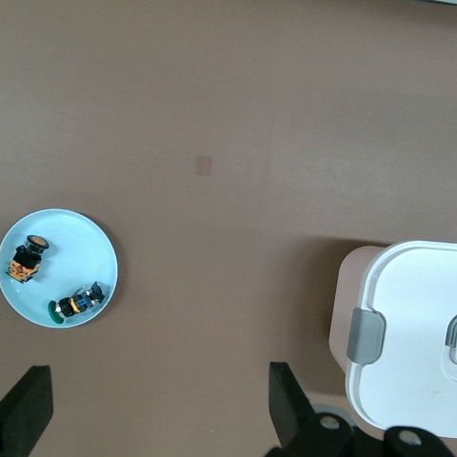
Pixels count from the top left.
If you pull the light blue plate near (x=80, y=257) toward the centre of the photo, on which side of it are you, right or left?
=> right
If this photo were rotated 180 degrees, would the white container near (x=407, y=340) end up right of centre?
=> no
